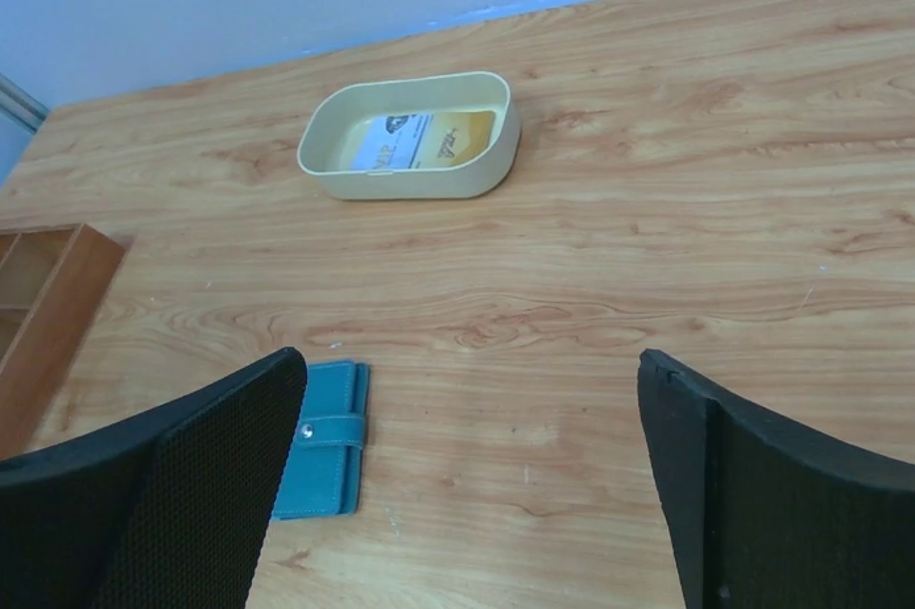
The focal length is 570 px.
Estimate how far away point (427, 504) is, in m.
0.351
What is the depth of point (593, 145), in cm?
44.5
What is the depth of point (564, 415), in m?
0.350
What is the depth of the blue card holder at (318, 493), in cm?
37.6
